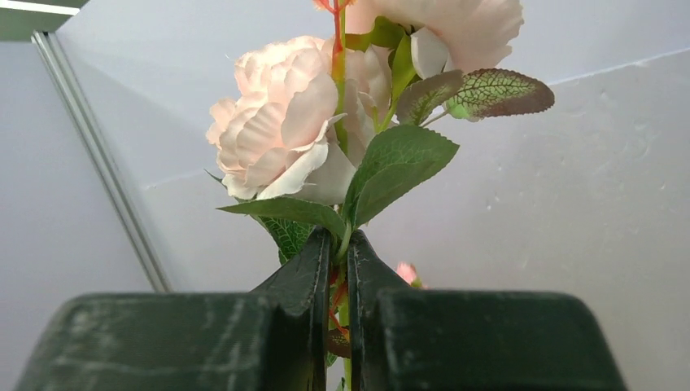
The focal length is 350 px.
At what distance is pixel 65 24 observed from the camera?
0.704 meters

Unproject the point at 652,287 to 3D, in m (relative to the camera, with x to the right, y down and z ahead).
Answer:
(0.321, 0.095, 0.366)

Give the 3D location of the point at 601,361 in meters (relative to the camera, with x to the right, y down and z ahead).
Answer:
(0.023, 0.015, 0.032)

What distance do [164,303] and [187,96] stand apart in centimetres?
65.4

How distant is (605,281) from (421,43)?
1.315ft

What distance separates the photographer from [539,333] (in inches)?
1.29

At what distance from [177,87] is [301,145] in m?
0.602

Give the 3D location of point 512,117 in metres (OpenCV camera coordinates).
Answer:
(0.177, -0.085, 0.375)

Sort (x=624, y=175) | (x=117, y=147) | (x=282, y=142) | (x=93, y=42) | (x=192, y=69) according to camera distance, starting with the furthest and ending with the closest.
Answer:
(x=117, y=147)
(x=93, y=42)
(x=192, y=69)
(x=624, y=175)
(x=282, y=142)

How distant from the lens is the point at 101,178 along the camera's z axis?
76.8 centimetres

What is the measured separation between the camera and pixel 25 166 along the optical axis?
0.667 m

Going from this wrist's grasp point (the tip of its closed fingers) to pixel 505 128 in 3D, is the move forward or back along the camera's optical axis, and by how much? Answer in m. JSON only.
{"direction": "forward", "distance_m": 0.233}

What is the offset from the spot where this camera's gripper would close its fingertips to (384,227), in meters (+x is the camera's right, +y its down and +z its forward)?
(0.056, 0.027, 0.353)

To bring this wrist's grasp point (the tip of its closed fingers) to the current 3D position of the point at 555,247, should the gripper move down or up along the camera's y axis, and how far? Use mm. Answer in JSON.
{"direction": "down", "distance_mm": 41}

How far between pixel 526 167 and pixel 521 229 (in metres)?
0.075

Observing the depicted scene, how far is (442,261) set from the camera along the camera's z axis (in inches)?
18.70

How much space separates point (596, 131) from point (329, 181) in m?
0.344

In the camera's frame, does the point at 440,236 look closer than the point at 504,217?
No

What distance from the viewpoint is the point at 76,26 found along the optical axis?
68.8 centimetres

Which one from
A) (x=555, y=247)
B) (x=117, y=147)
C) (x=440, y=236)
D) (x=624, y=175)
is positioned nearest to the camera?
(x=624, y=175)

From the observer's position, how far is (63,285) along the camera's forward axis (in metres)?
0.685

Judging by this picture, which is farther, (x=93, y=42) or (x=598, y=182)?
(x=93, y=42)

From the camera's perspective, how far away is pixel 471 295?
3.5 cm

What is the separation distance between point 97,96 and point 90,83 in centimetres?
2.8

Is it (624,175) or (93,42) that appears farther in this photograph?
(93,42)

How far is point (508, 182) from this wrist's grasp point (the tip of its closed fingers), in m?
0.314

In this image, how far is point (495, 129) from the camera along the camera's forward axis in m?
0.387
